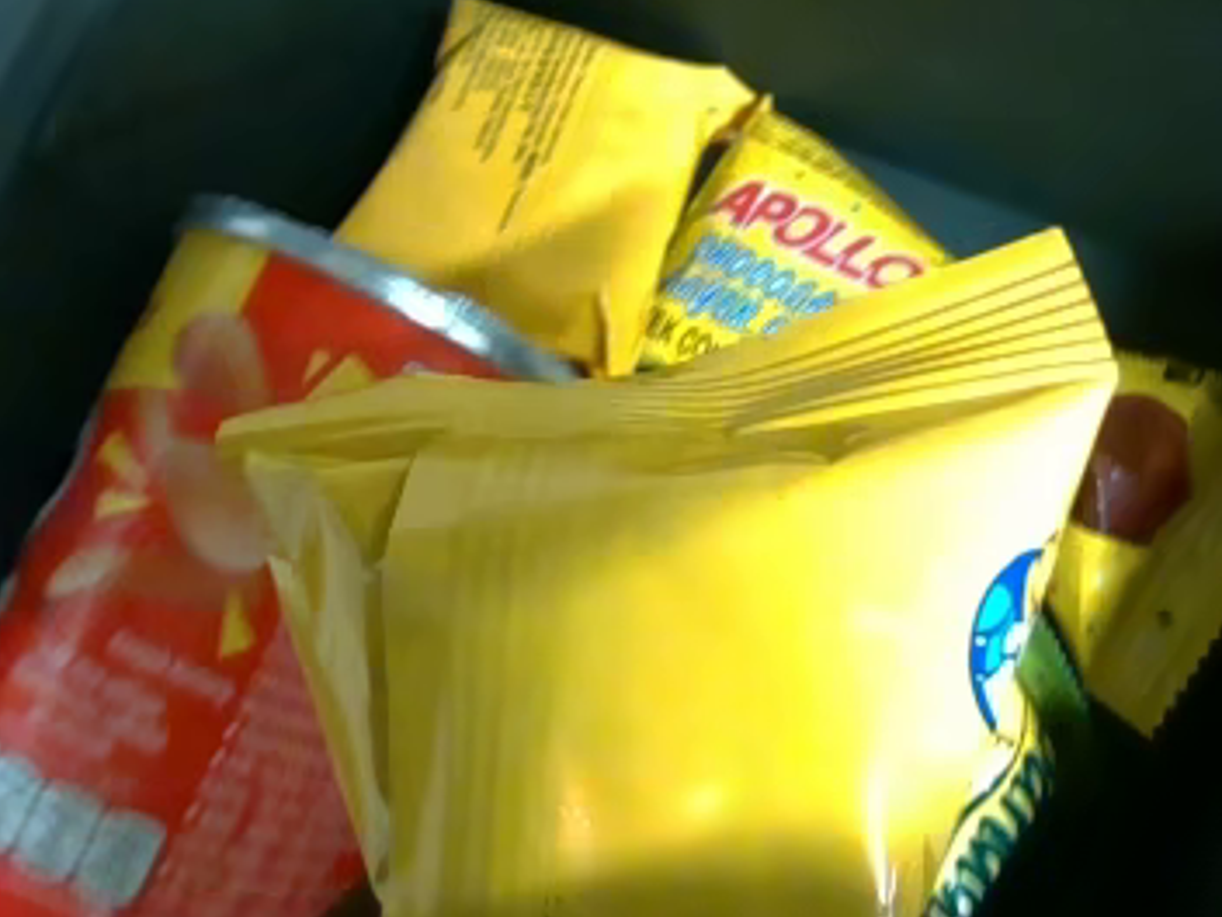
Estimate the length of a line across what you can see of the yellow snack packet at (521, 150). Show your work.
Real size ≈ 4.4 cm
Endpoints: (425, 102), (671, 225)
Size in the image = √((671 - 425)² + (225 - 102)²) = 275 px
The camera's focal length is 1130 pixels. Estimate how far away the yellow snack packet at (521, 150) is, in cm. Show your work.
Depth = focal length · real size / size in the image = 1130 · 4.4 / 275 = 18.1 cm
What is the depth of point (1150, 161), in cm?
17.0
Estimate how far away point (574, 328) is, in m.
0.177
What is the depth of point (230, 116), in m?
0.173
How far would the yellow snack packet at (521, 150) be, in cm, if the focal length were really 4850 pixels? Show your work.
Depth = focal length · real size / size in the image = 4850 · 4.4 / 275 = 77.6 cm
